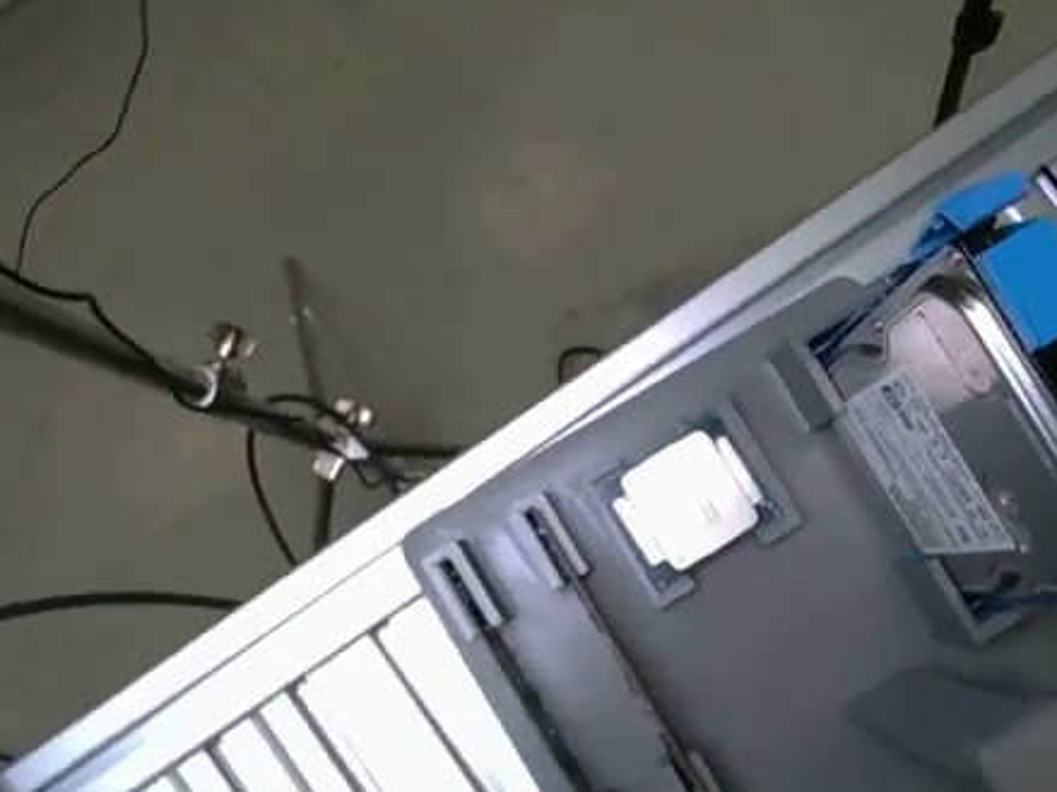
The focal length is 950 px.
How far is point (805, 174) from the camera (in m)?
1.221
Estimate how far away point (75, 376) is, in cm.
120.4
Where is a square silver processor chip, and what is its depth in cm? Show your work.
Pixel: (689, 499)
Opposite edges: (632, 536), (744, 466)
Apparent size = √((744 − 632)² + (536 − 466)²) = 132 px
Actual size ≈ 5.0 cm
Distance = focal length × actual size ÷ apparent size = 950 × 5.0 ÷ 132 = 36.0 cm
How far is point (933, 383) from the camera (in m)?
0.262
